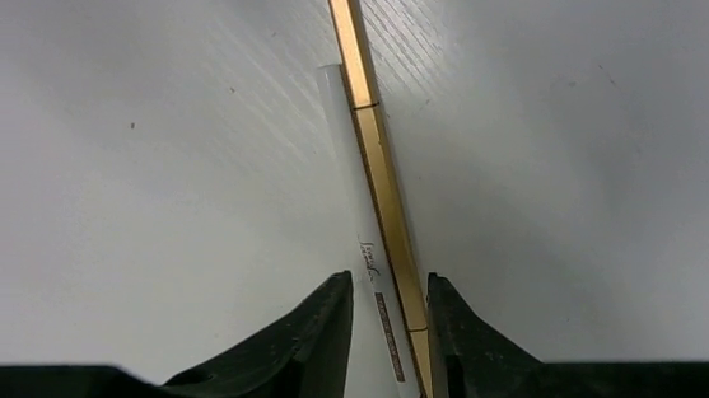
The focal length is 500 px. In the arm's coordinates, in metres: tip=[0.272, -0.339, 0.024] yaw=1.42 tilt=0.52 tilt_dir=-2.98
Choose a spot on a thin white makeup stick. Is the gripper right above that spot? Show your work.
Thin white makeup stick: at (329, 75)
Going straight down, the gripper lands at: (396, 268)
Offset right in the image: about -0.019 m
Offset up in the image: about 0.060 m
Image right, in the arm's axes = (cos(yaw), sin(yaw)) = (cos(1.42), sin(1.42)) = (0.150, 0.989)
Image up, in the arm's axes = (-sin(yaw), cos(yaw)) = (-0.989, 0.150)
Move = offset right * image right + offset up * image up = -0.019 * (0.150, 0.989) + 0.060 * (-0.989, 0.150) = (-0.062, -0.010) m
Goal = tip + move = (0.272, -0.339) + (-0.062, -0.010) = (0.210, -0.349) m
Length of the move = sqrt((-0.062)^2 + (-0.010)^2) = 0.063 m
Lined up (within 0.02 m)? 0.063 >= 0.02, so no
